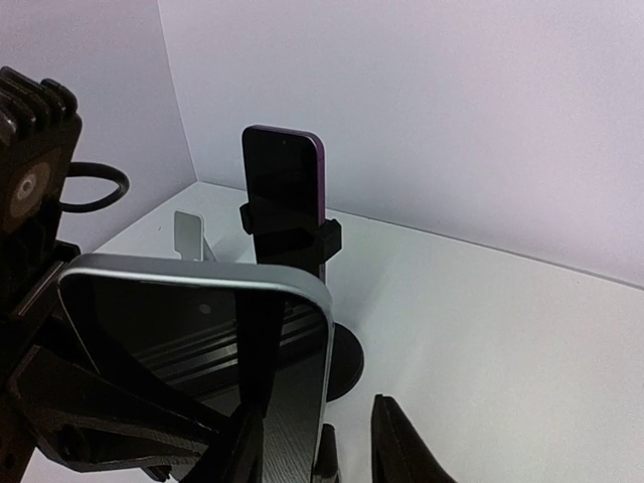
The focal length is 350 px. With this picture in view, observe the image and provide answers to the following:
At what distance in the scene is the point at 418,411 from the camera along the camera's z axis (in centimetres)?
32.6

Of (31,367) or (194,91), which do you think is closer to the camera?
(31,367)

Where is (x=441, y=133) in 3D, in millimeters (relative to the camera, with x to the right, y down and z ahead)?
(196, -170, 497)

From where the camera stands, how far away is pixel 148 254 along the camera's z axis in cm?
61.2

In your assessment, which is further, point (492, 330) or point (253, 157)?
point (492, 330)

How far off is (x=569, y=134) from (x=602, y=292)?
0.249 meters

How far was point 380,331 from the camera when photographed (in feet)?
1.382

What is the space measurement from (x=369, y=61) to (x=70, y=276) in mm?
529

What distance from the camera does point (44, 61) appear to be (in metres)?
0.443

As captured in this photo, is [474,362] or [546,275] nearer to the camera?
[474,362]

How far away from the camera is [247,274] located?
0.239 ft

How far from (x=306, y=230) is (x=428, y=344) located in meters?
0.245

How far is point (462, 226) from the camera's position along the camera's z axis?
0.568 meters

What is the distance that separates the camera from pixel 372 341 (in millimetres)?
410

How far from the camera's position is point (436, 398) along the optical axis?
0.334 metres

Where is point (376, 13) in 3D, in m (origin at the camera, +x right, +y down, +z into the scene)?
(0.092, -0.342, 0.435)

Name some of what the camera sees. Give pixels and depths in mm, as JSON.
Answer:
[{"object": "purple phone", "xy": [284, 181], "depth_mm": 240}, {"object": "silver-rimmed phone", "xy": [202, 343], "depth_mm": 83}]

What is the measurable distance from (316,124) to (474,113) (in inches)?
11.03
